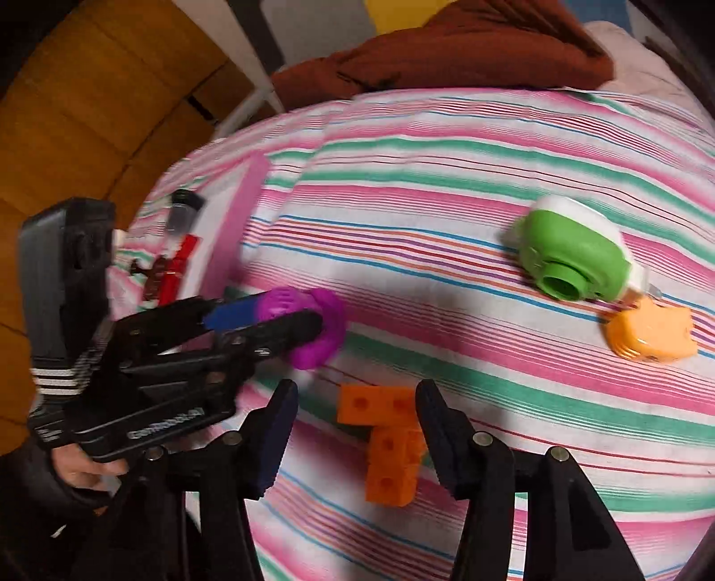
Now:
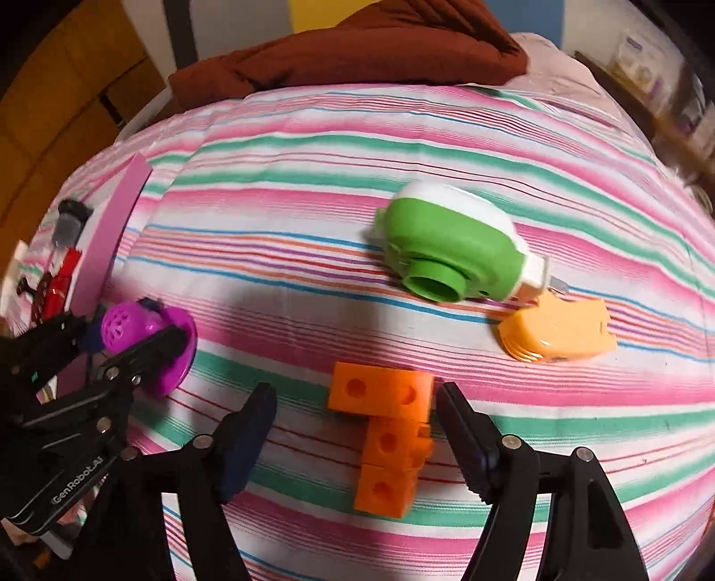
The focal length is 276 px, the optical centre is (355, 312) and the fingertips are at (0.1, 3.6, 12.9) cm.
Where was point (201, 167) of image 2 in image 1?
[330, 164]
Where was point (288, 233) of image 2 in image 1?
[430, 230]
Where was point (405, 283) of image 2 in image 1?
[538, 282]
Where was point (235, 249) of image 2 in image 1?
[379, 242]
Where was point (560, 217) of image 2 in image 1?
[654, 226]
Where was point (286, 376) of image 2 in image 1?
[433, 357]
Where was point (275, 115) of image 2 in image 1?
[394, 118]
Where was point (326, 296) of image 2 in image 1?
[470, 289]
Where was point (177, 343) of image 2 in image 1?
[313, 322]
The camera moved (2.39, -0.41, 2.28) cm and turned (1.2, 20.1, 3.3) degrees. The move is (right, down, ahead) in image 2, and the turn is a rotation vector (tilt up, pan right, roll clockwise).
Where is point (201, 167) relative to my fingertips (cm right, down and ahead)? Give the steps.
Match in image 1: (330, 164)
Lens distortion: too large to triangulate
Depth ≈ 19.4 cm
Right of the camera ≈ -13.9 cm
Down from the camera ≈ -13.1 cm
From the fingertips = (right, down, depth) − fingertips = (-13.9, -13.1, 19.4) − (0.1, 3.6, 12.9) = (-14.0, -16.7, 6.5) cm
Between the fingers? no
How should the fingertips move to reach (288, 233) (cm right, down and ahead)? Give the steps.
Match in image 1: (430, 230)
Lens distortion: too large to triangulate
Depth ≈ 15.4 cm
Right of the camera ≈ -4.0 cm
Down from the camera ≈ -4.7 cm
From the fingertips = (right, down, depth) − fingertips = (-4.0, -4.7, 15.4) − (0.1, 3.6, 12.9) = (-4.1, -8.3, 2.5) cm
Between the fingers? no
